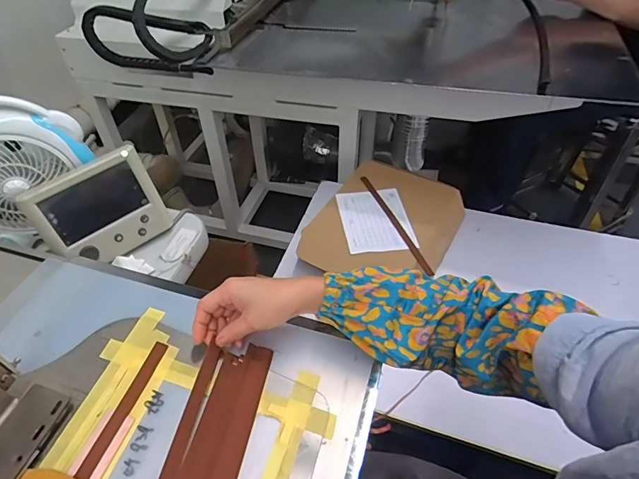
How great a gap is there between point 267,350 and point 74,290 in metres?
0.287

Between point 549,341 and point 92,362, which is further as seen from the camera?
point 92,362

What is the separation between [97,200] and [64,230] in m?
0.071

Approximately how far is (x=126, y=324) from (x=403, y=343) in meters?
0.329

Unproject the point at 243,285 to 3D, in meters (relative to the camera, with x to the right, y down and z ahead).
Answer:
(-0.082, 0.049, 0.433)

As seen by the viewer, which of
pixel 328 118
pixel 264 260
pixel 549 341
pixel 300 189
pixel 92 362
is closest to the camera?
pixel 549 341

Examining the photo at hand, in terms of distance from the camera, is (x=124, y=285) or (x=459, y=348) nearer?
(x=459, y=348)

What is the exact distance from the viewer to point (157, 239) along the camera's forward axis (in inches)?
29.62

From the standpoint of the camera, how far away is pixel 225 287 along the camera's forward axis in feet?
1.421

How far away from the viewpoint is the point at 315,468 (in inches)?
15.18

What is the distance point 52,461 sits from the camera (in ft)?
1.241

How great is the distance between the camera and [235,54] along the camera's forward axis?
1072 millimetres

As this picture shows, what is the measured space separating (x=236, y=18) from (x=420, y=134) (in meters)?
0.694

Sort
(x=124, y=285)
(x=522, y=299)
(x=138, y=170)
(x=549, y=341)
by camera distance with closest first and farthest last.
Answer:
(x=549, y=341), (x=522, y=299), (x=124, y=285), (x=138, y=170)

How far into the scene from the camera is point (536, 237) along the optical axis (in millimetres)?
1067

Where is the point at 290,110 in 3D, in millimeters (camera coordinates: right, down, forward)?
(-86, -370, 1165)

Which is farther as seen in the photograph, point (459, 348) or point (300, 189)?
point (300, 189)

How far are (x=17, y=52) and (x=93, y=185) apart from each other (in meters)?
1.641

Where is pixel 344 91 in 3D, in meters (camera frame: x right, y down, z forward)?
(0.058, -0.366, 1.014)

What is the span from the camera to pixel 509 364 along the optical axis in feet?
1.362

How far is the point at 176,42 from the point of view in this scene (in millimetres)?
1027

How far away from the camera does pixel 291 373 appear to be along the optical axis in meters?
0.447

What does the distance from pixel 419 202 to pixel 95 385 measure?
88.0 centimetres
